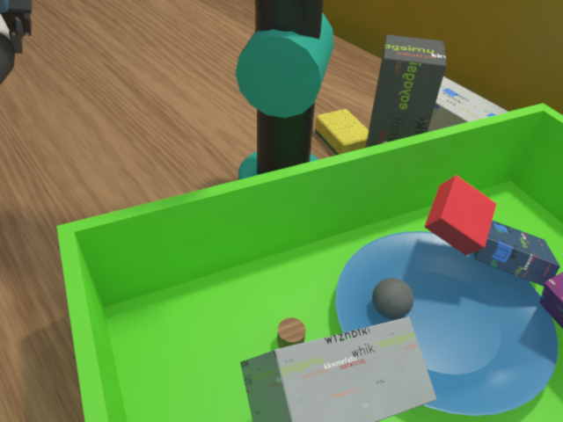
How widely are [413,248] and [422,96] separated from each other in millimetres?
182

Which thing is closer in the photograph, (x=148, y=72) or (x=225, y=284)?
(x=225, y=284)

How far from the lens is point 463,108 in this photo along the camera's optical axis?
2.253 ft

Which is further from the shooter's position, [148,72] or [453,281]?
[148,72]

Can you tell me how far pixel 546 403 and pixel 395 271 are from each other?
0.631 feet

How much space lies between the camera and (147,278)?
50.6cm

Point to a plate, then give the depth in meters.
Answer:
[457, 321], 0.504 meters

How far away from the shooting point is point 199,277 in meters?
0.540

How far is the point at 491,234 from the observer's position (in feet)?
1.695

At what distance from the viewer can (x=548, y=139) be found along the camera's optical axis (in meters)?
0.612

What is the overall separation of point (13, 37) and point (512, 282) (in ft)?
2.184

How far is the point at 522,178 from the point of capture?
26.21 inches

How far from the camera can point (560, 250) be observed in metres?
0.590

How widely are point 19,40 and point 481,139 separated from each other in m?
0.594

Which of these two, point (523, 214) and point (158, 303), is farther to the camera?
point (523, 214)

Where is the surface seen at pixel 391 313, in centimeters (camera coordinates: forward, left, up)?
(48.0, -11.2, -10.4)

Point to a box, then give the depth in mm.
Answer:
[461, 215], 493 mm

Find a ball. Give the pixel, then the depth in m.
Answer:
[392,298], 0.477 m

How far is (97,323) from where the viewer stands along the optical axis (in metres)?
0.402

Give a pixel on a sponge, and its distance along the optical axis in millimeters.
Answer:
[341, 131], 717 millimeters

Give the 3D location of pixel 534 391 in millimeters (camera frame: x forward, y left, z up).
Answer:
(430, -230, -164)
